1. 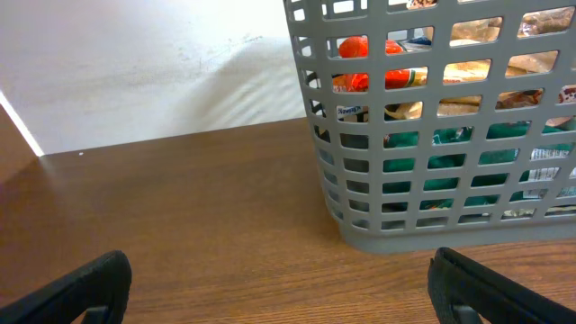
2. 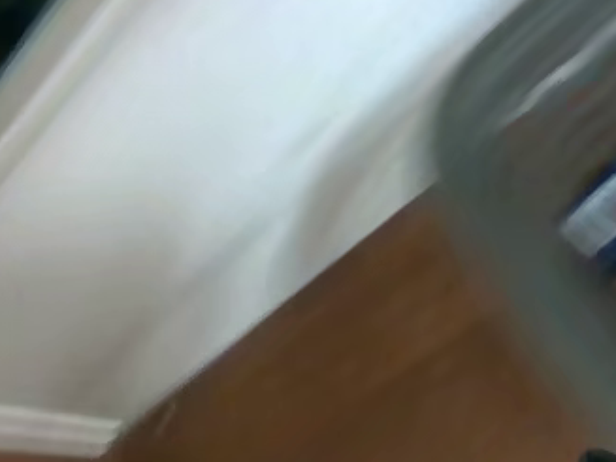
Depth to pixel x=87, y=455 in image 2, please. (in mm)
758mm
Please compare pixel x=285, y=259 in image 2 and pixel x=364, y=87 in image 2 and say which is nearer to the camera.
pixel x=364, y=87 in image 2
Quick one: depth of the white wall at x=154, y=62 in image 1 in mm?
556mm
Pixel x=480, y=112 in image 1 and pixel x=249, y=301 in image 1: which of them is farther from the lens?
pixel x=249, y=301 in image 1
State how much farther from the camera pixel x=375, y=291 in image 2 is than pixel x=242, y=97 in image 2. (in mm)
170mm
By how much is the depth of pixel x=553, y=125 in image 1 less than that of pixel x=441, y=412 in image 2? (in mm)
368mm
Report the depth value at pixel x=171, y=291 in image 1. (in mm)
294mm
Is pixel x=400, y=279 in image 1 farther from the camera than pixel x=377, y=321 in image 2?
no
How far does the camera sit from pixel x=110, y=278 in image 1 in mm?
77mm
